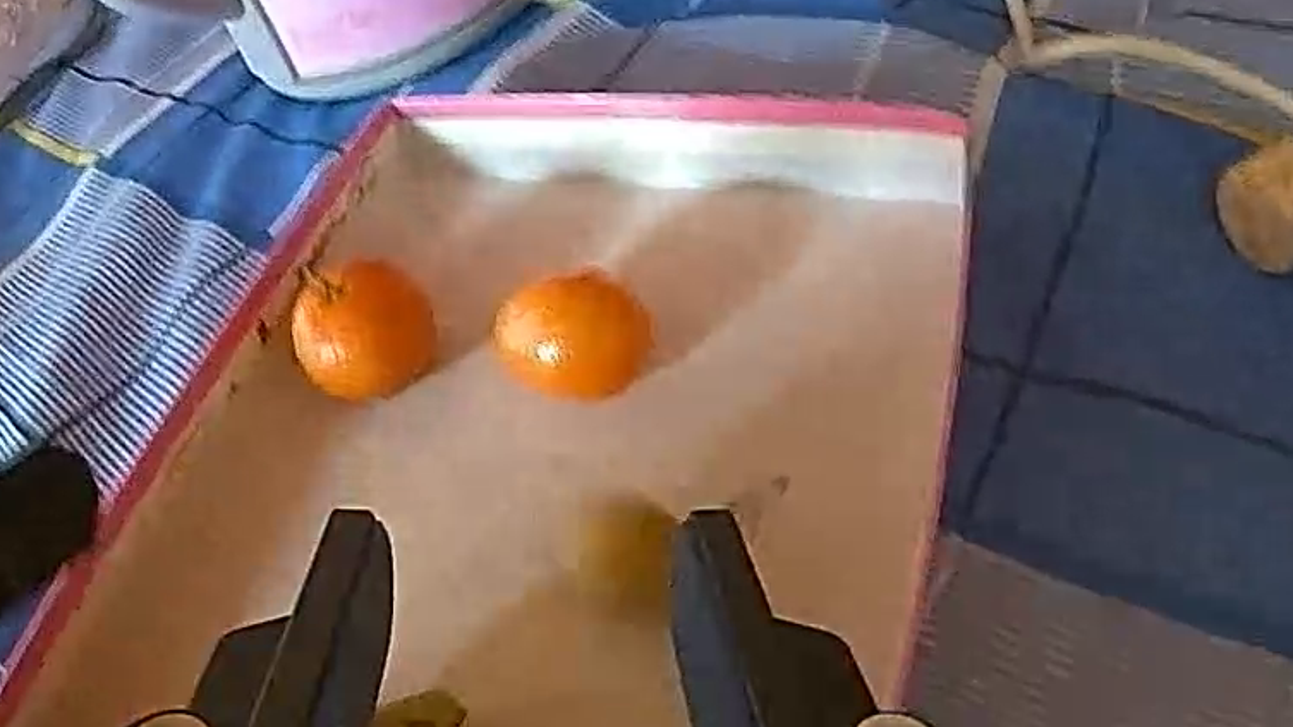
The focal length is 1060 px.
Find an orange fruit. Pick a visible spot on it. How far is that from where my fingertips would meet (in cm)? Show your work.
Where the fingertips would meet: pixel (536, 548), depth ≈ 12.9 cm
Orange fruit: pixel (565, 332), depth ≈ 25.8 cm
Forward = object depth − fingertip depth = 25.8 − 12.9 = 12.9 cm
Right of the fingertips ≈ 0.8 cm
Down from the fingertips ≈ -1.8 cm
Total distance = √(forward² + right² + down²) = √(12.9² + 0.8² + (-1.8)²) = 13.0 cm
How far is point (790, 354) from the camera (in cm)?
26.1
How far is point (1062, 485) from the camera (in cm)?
21.7
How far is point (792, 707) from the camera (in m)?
0.084
